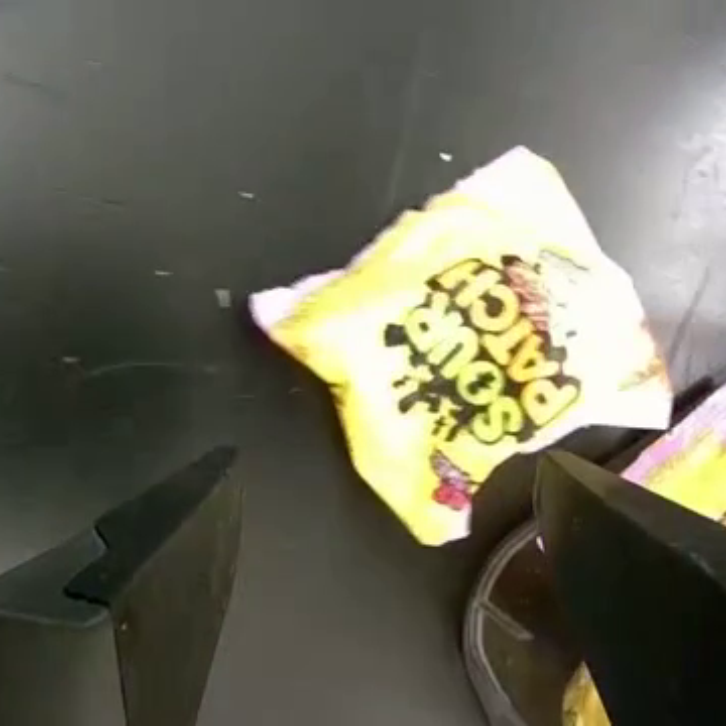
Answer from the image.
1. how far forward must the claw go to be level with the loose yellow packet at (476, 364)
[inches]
About 0.8 in.
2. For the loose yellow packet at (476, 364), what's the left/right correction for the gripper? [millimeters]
Estimate: 17 mm to the right.
